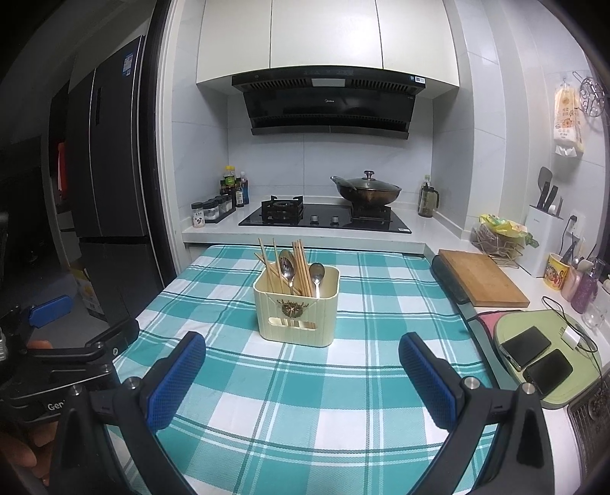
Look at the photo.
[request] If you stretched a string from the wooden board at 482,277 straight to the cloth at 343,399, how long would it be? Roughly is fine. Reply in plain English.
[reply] I get 21in.
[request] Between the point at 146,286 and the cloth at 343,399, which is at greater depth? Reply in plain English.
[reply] It would be the point at 146,286.
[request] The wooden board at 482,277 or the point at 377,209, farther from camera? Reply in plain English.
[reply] Looks like the point at 377,209.
